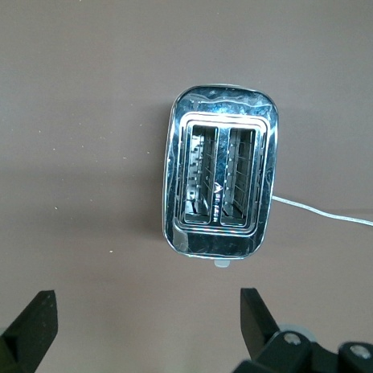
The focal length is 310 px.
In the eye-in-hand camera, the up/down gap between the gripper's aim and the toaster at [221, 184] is 0.024 m up.
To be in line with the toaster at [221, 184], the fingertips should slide 0.088 m to the right.
